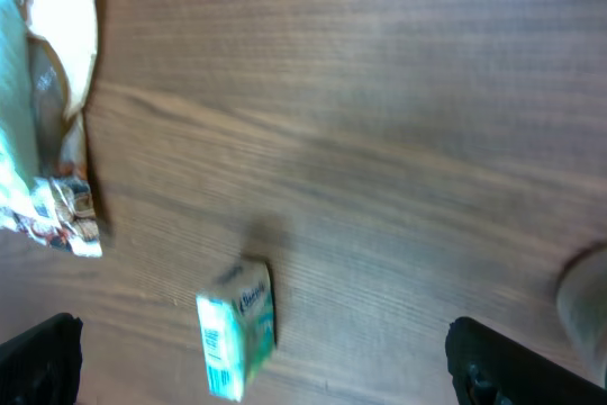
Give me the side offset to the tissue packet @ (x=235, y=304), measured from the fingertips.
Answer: left 22 mm
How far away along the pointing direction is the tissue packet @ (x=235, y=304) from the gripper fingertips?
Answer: roughly 94 mm
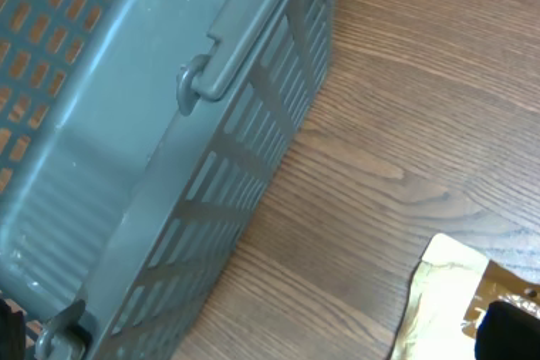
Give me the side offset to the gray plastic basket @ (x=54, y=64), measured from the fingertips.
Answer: left 175 mm
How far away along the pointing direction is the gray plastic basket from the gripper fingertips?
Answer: roughly 363 mm
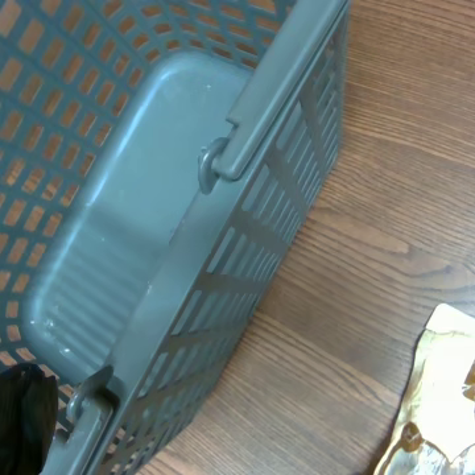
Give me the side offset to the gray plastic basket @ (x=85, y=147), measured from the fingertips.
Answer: left 175 mm
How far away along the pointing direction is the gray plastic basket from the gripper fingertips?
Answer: roughly 364 mm
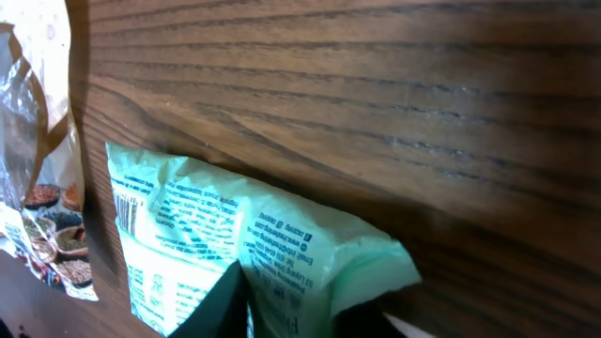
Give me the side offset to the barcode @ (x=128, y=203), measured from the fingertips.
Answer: left 67 mm
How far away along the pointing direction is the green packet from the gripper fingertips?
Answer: roughly 10 mm
